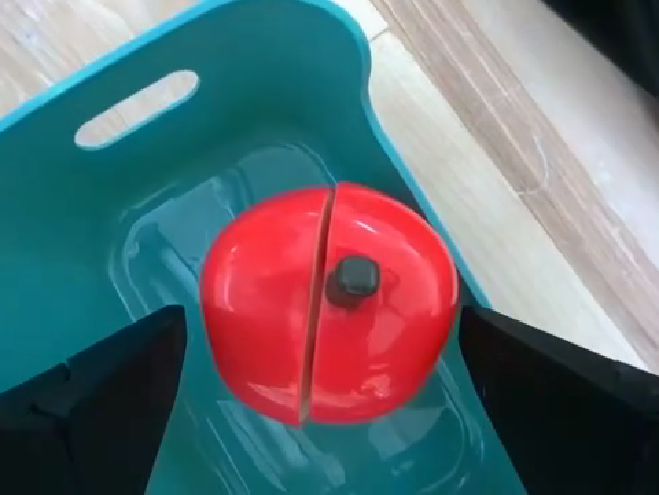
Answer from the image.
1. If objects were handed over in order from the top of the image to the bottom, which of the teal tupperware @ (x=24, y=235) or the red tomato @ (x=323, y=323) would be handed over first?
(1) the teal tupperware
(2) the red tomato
(1) the teal tupperware
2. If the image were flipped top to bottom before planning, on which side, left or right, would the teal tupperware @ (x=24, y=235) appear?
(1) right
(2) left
(2) left
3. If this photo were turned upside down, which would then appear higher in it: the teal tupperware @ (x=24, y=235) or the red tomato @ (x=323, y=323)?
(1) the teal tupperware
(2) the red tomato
(2) the red tomato
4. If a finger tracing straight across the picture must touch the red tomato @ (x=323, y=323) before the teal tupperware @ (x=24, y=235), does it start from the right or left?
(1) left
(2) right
(2) right
